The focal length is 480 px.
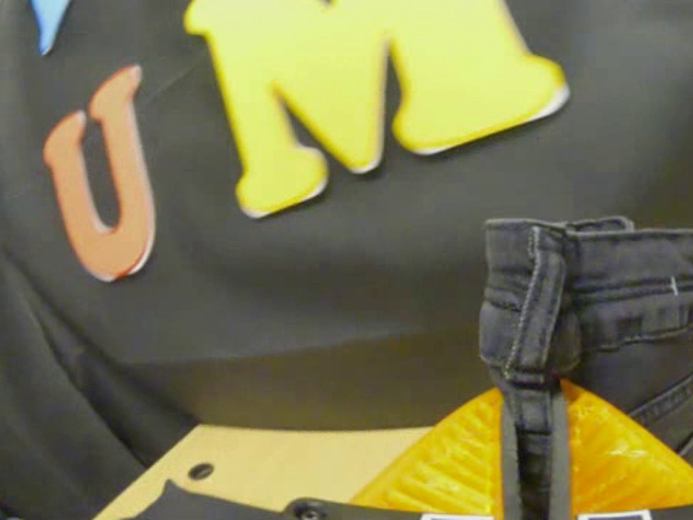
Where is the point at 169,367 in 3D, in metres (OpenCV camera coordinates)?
(-0.314, 0.206, 0.726)

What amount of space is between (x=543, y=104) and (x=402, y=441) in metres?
0.50

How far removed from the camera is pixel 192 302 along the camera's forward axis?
2.081ft

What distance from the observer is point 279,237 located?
51.8 cm

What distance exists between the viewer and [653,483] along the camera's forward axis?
2.89 inches

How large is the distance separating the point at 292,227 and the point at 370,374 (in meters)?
0.22

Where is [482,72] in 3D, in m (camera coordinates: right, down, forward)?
(0.109, -0.182, 0.353)

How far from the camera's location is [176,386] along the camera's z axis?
73.8cm

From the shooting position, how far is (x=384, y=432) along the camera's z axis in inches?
24.39

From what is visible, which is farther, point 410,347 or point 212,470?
point 212,470

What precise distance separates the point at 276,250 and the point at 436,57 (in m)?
0.29

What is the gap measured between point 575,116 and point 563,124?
0.044 ft

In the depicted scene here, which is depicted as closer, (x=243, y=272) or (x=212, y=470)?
(x=243, y=272)

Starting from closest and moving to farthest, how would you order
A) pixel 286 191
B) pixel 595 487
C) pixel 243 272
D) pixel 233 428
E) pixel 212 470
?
1. pixel 595 487
2. pixel 286 191
3. pixel 243 272
4. pixel 212 470
5. pixel 233 428

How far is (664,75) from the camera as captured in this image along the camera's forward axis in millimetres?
280

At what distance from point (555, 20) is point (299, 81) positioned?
0.26 metres

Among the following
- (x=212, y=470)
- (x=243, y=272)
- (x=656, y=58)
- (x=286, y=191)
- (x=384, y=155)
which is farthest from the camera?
(x=212, y=470)

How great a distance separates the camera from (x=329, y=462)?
594 millimetres

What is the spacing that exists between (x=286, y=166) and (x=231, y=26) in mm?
197

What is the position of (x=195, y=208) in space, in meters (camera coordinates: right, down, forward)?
(-0.197, -0.064, 0.567)

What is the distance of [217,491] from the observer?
24.02 inches

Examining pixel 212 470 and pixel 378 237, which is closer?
pixel 378 237

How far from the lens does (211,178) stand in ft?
1.77
